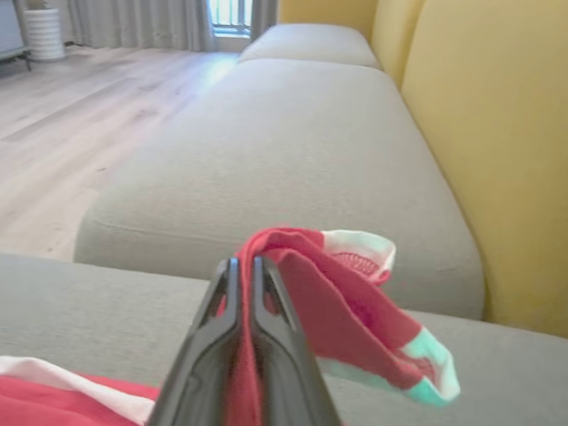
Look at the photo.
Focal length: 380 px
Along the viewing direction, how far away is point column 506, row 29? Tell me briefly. Around 62.4 centimetres.
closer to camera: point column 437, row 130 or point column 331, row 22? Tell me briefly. Going with point column 437, row 130.
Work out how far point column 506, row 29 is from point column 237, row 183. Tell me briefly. Roughly 47.8 centimetres.
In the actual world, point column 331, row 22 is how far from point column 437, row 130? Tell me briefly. 184.0 centimetres
